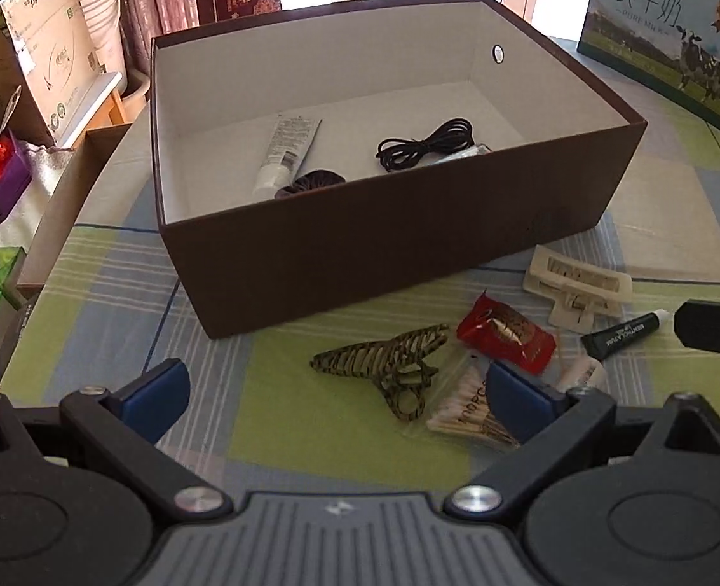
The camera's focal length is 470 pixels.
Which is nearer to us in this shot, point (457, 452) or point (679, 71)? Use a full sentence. Of point (457, 452) and point (679, 71), the camera is closer to point (457, 452).
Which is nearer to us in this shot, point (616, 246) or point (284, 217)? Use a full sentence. Of point (616, 246) and point (284, 217), the camera is closer to point (284, 217).
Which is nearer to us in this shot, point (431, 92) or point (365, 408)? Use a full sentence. Of point (431, 92) and point (365, 408), the camera is closer to point (365, 408).
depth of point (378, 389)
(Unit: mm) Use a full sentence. The range from the camera to point (378, 389) is 289 millimeters.
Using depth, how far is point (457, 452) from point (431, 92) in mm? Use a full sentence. Point (457, 452) and point (431, 92) sit about 384 millimeters from each other.
